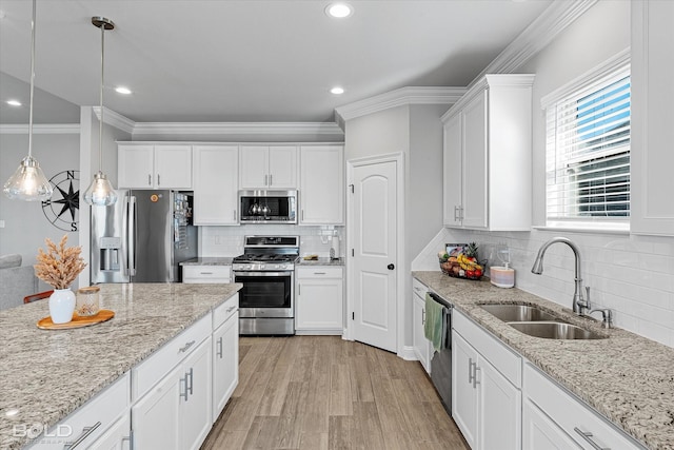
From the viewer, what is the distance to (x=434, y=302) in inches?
104

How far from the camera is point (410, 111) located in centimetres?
363

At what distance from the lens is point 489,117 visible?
2.53 metres

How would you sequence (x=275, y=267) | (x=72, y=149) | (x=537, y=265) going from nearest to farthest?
1. (x=537, y=265)
2. (x=275, y=267)
3. (x=72, y=149)

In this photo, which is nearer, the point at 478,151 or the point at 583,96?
the point at 583,96

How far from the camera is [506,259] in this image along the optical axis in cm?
291

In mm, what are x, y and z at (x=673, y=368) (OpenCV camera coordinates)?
(1179, 502, 1280)

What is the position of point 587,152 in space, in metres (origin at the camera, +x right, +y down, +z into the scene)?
(1.41, -0.41, 2.06)

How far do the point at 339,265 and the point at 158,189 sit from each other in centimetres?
243

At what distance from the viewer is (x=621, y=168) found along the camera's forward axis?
5.94 ft

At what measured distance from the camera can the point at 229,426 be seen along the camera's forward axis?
8.10 feet

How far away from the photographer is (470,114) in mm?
2850

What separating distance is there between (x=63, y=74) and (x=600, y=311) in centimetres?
438

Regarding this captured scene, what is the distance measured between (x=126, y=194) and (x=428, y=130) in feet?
11.1

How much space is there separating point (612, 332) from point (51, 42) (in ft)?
13.0

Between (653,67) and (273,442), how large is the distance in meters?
2.61

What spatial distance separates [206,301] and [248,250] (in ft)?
8.72

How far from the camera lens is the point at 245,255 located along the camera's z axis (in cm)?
475

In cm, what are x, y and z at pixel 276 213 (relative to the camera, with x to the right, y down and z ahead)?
(-76, -15, 461)

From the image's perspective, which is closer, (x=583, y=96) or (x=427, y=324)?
(x=583, y=96)

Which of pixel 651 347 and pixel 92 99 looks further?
pixel 92 99

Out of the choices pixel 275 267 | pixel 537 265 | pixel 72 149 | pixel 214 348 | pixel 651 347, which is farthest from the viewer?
pixel 72 149

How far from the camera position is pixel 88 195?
2.28 metres
